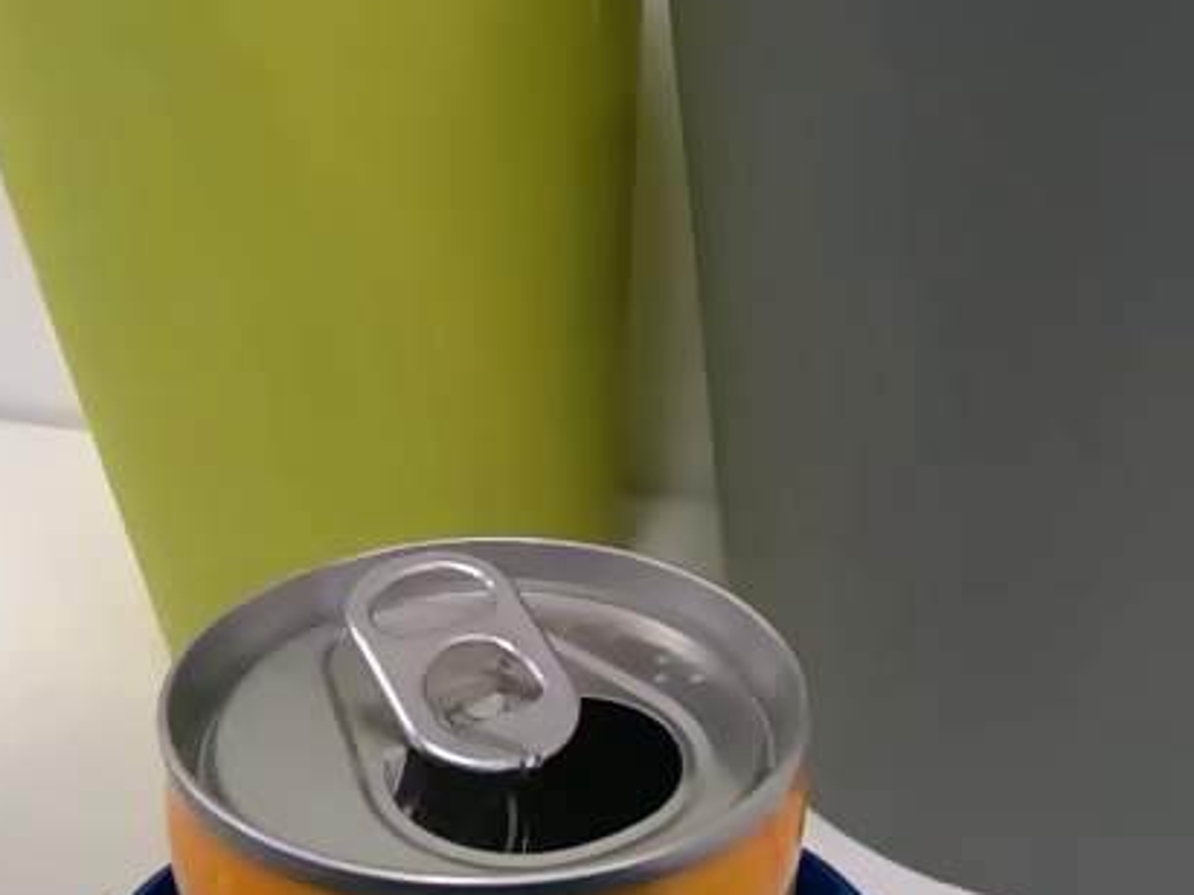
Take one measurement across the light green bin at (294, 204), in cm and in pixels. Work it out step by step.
True size ≈ 16.3 cm
Edges: (39, 271), (634, 125)
Apparent size = √((634 - 39)² + (271 - 125)²) = 613 px
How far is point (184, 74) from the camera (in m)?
0.247
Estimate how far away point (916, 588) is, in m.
0.234
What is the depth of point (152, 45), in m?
0.245
